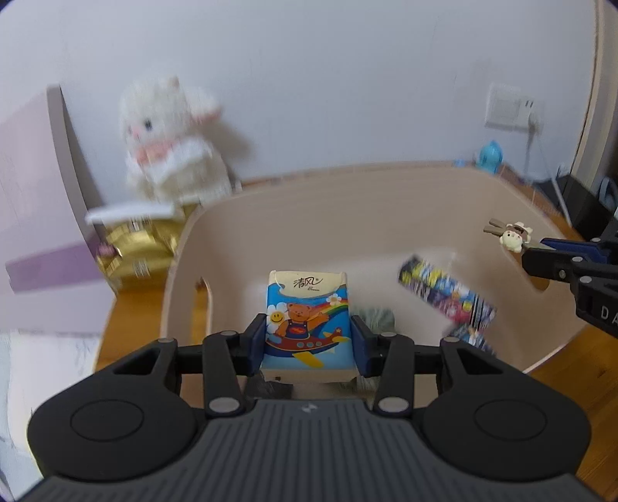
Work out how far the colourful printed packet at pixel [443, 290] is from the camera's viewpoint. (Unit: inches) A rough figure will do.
11 inches
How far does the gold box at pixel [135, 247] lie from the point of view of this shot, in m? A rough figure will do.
0.30 metres
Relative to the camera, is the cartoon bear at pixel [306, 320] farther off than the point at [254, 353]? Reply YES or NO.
YES
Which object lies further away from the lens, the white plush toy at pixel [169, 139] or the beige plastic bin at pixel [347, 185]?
the white plush toy
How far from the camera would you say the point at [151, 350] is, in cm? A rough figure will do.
8 centimetres
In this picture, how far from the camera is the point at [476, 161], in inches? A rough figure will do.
19 inches
